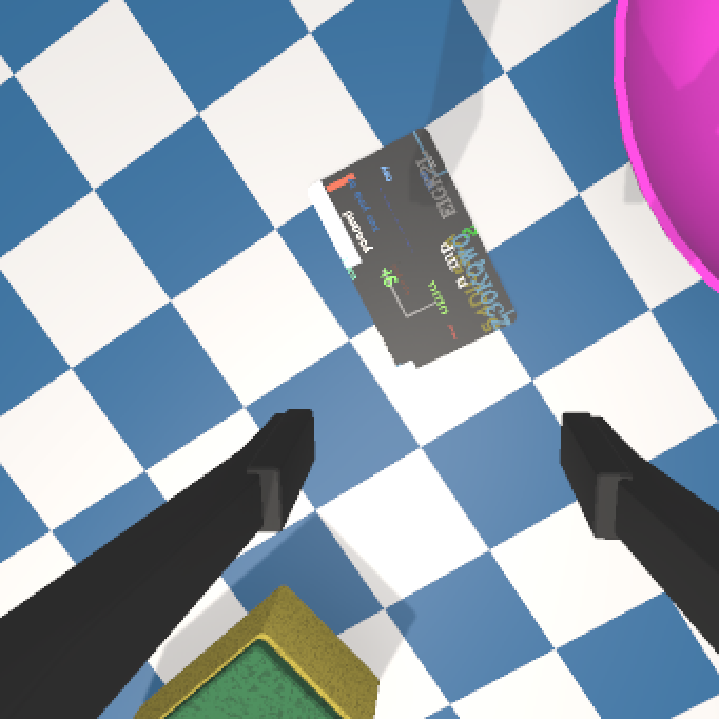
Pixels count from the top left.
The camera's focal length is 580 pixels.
forward gap from fingertips along the gripper's pointing direction to the card ... 3 inches
the spot at pixel (604, 329) sideways correction ... Right 3 inches
camera depth of the spot at pixel (604, 329) ... 9 inches
the card horizontal side vs hand ... Left
